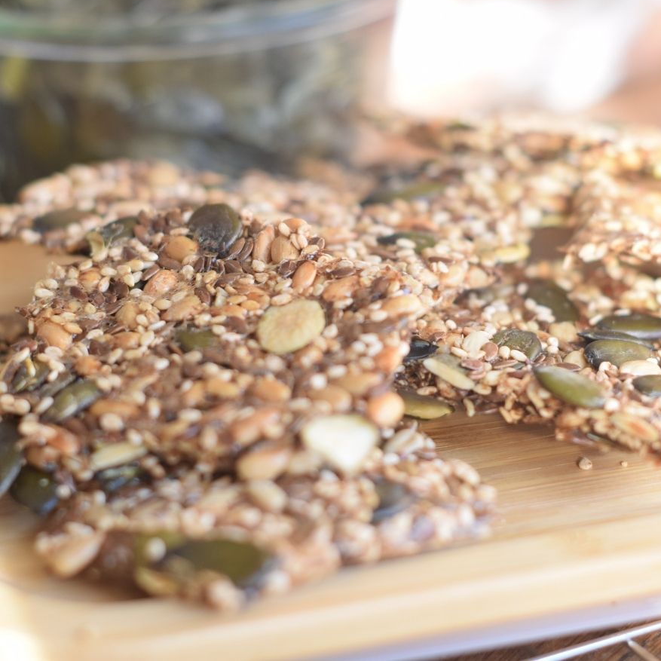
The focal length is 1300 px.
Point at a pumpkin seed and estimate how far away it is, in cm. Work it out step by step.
Pixel: (220, 561)
Edge pixels: (163, 557), (273, 565)
Apparent span = √((273 - 163)² + (565 - 557)²) = 110 px
Actual span ≈ 1.2 cm
Depth = focal length × actual span / apparent span = 1300 × 1.2 / 110 = 14.2 cm
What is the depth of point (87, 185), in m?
0.210
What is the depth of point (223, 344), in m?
0.162
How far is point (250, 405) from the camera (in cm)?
15.4
